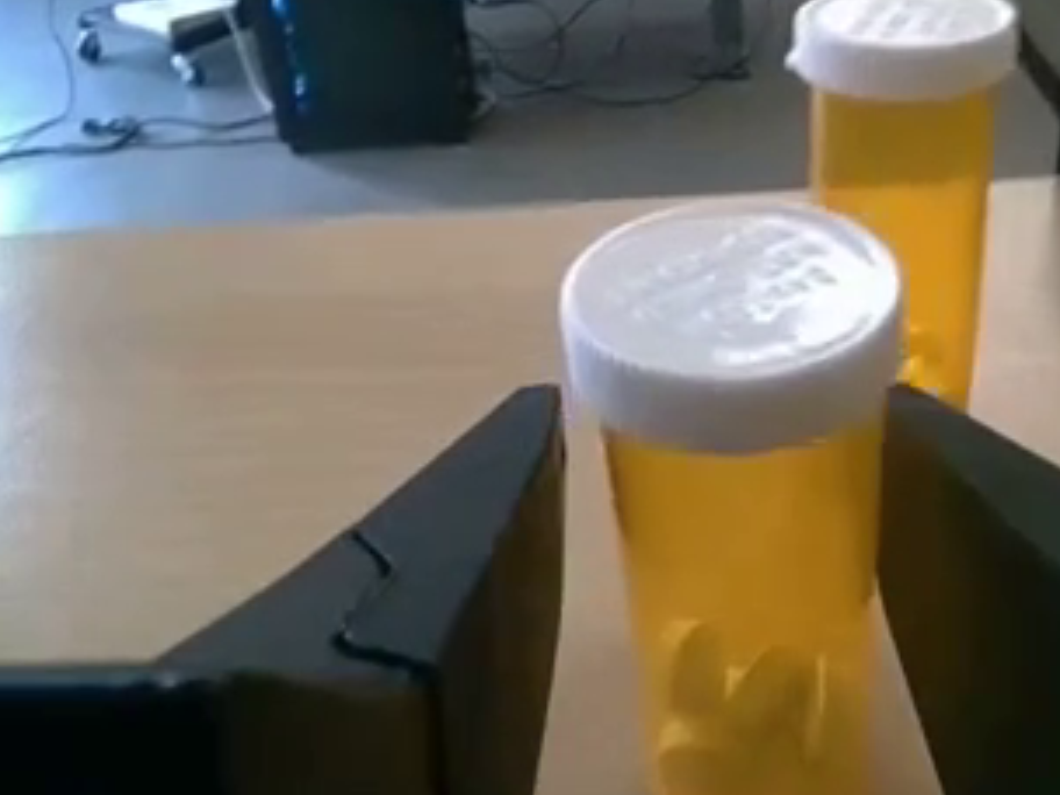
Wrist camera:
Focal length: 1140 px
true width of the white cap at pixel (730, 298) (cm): 2.6
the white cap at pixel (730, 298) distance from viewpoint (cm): 9.2
